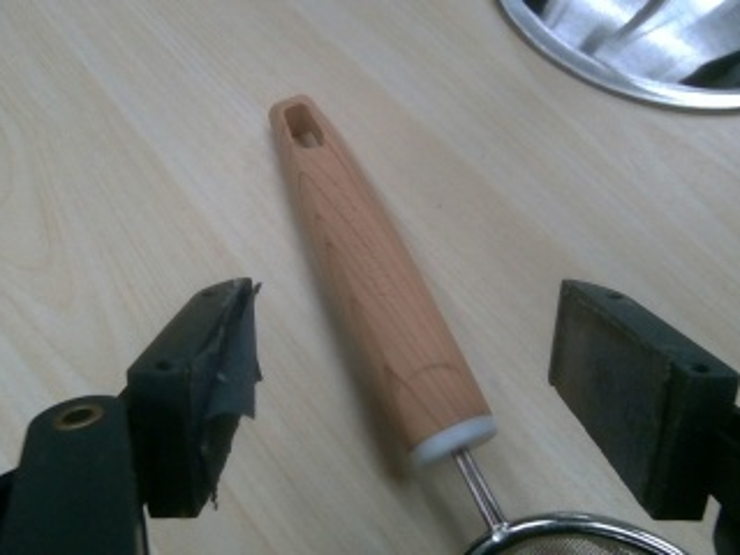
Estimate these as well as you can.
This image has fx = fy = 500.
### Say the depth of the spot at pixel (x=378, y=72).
~18.8 centimeters

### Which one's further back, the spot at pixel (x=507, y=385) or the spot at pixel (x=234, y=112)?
the spot at pixel (x=234, y=112)

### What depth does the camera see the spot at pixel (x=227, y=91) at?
~18.0 centimeters

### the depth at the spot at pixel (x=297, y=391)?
~13.6 centimeters

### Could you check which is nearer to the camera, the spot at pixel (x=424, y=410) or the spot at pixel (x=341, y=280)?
the spot at pixel (x=424, y=410)

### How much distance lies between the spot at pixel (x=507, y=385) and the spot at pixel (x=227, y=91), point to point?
~13.8 centimeters

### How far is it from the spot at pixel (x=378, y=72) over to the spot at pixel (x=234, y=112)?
~5.5 centimeters

